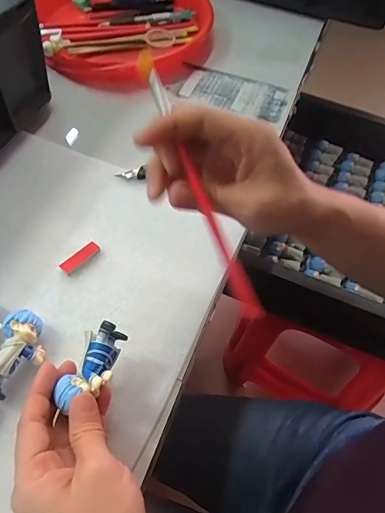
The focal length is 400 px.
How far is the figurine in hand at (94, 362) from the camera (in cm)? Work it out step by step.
Opposite edges: (115, 325), (62, 414)
True size across the line of sight ≈ 6.9 cm
Size in the image = sqrt((115 - 62)^2 + (414 - 325)^2) = 104 px
Depth = focal length * true size / size in the image = 400 * 6.9 / 104 = 26.5 cm
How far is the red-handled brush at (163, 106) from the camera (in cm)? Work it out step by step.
Opposite edges: (139, 54), (256, 319)
True size across the line of sight ≈ 16.9 cm
Size in the image = sqrt((256 - 139)^2 + (319 - 54)^2) = 290 px
Depth = focal length * true size / size in the image = 400 * 16.9 / 290 = 23.3 cm
